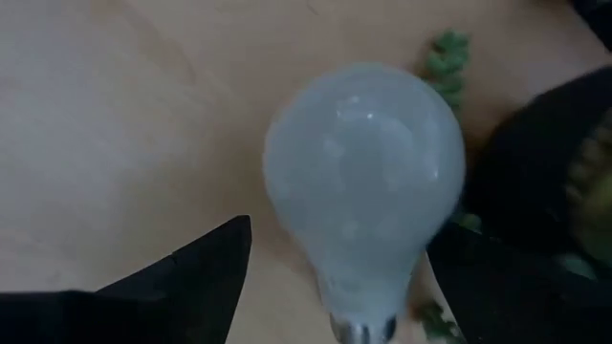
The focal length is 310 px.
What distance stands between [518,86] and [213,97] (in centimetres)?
12.6

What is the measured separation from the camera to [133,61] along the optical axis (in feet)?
0.34

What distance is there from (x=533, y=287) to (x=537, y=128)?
6.1 cm

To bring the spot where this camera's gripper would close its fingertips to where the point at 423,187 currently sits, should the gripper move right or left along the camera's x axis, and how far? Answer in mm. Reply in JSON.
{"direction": "right", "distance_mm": 21}

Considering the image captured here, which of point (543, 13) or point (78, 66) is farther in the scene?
point (543, 13)

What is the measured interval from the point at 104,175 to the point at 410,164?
0.10 metres

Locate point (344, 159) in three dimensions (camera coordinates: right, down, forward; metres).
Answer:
(0.010, -0.004, 0.083)

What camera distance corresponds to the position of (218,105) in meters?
0.11

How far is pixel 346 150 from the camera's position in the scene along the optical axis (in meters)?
0.08

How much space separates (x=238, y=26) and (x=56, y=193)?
0.279ft

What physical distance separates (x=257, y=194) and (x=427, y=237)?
0.200 feet

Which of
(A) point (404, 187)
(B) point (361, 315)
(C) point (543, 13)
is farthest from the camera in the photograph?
(C) point (543, 13)

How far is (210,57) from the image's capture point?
10.9cm

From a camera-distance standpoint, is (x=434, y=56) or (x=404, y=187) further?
(x=434, y=56)

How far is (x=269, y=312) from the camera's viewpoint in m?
0.12

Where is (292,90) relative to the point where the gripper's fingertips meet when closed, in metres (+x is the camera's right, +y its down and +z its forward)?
(-0.016, -0.049, 0.006)

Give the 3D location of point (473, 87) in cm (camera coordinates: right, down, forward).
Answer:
(6.8, -3.5, 12.6)

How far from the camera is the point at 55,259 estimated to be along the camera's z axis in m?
0.11

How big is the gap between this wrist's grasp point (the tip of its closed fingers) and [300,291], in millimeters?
35

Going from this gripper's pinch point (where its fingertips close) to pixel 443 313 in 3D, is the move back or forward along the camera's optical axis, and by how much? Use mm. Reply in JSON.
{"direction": "forward", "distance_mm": 24}

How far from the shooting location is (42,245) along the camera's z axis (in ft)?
0.35

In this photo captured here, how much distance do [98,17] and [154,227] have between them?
0.07m

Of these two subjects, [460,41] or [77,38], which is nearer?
[77,38]

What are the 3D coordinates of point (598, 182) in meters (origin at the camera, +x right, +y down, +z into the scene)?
(0.069, 0.002, 0.072)

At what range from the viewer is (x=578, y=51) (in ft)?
0.44

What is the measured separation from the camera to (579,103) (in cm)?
9.0

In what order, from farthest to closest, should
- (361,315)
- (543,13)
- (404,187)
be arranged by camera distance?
(543,13) → (361,315) → (404,187)
